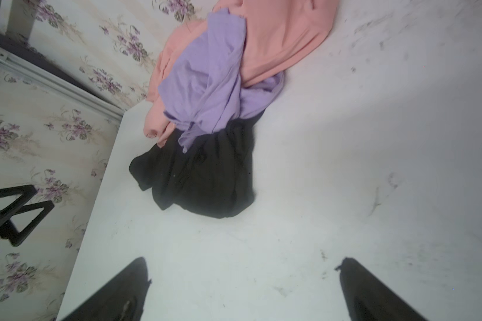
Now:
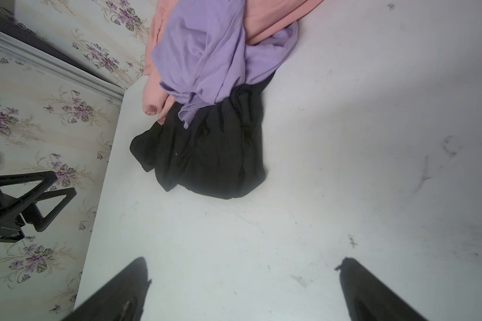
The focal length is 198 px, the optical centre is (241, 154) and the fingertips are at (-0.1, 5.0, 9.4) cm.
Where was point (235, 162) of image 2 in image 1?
[228, 185]
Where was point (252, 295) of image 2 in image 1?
[239, 306]
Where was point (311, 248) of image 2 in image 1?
[291, 262]
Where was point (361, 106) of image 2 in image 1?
[330, 145]
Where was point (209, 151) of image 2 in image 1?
[204, 175]
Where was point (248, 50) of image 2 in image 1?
[242, 92]
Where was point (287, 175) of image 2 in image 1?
[272, 198]
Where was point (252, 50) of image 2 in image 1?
[246, 92]
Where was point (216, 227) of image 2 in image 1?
[208, 244]
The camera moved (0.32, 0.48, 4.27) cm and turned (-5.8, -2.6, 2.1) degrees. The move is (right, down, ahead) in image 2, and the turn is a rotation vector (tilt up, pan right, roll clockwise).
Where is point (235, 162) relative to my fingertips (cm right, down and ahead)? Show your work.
Match in image 1: (228, 185)
Lens distortion: small
With the camera's turn undone = (228, 185) rotated by (5.8, 2.6, -2.1) degrees = (238, 165)
Shift in x = 238 - 235 = 3 px, too small to triangulate
Depth by eye ~ 26.4 cm
Right of the camera ~ -0.9 cm
Down from the camera ~ 0.9 cm
Offset = (right, down, depth) - fingertips = (-0.9, 0.9, 26.4) - (-0.1, 5.0, 9.4) = (-0.8, -4.1, 17.0) cm
Between the fingers? no
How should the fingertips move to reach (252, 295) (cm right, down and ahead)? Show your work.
Match in image 1: (239, 306)
Lens distortion: small
With the camera's turn undone = (239, 306) rotated by (5.8, 2.6, -2.1) degrees = (253, 276)
Shift in y = 276 - 295 = -19 px
Pixels from centre = 276 - 154 = 122 px
Depth = (focal length * move down - pixels from centre * move ahead) / shift = (198 * 0.48 - 122 * 4.27) / (-19) = (95.04 - 520.94) / (-19) = -425.9 / (-19) = 22.4 cm
Right of the camera ~ 1.2 cm
Down from the camera ~ 14.9 cm
Offset = (right, down, depth) - fingertips = (1.2, 14.9, 22.4) - (-0.1, 5.0, 9.4) = (1.3, 9.9, 13.0) cm
Between the fingers? no
